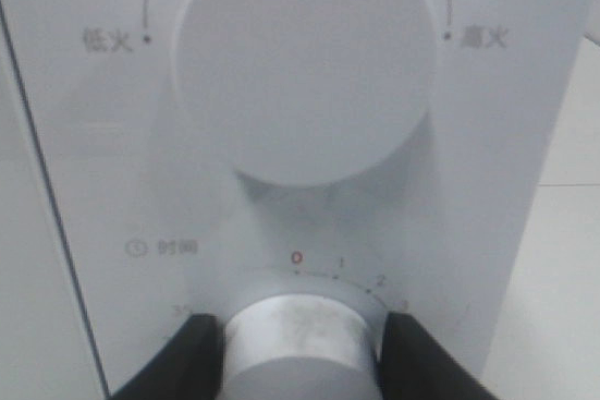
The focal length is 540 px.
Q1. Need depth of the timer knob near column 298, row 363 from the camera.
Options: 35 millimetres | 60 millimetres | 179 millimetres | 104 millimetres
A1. 104 millimetres

